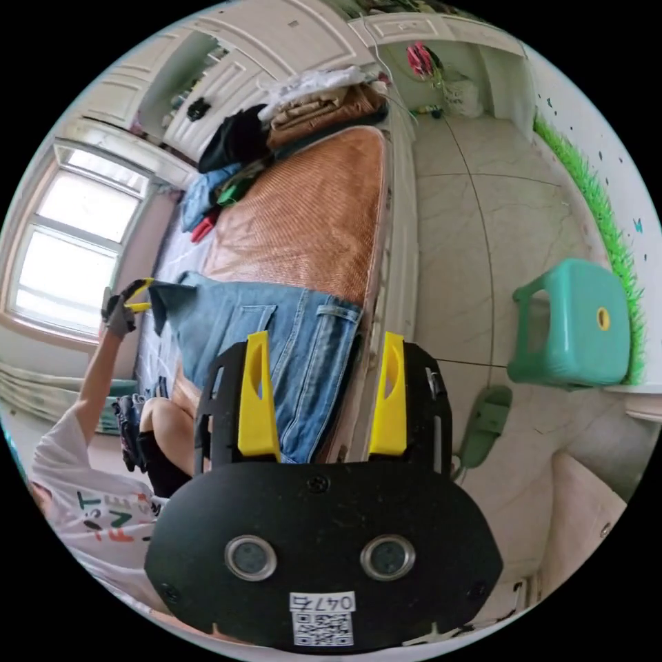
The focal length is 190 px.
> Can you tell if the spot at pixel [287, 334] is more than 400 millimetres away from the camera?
No
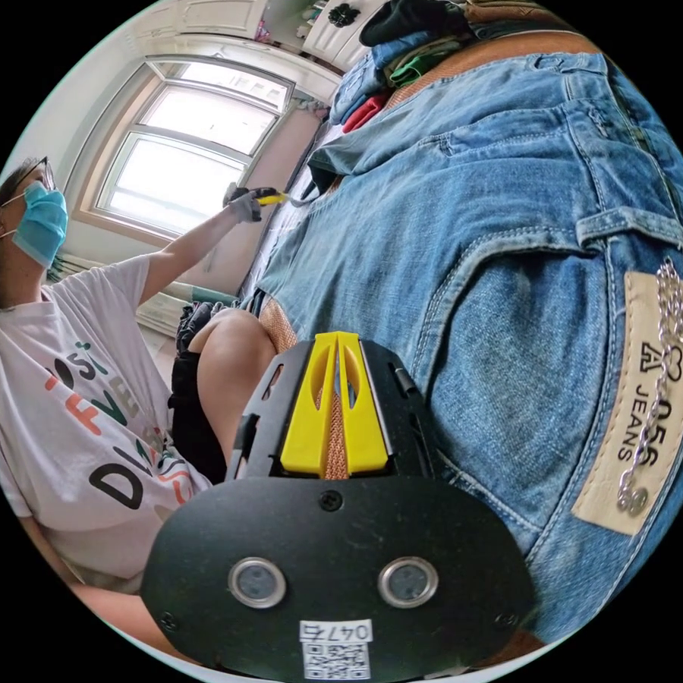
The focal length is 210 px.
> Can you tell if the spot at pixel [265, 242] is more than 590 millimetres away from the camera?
Yes
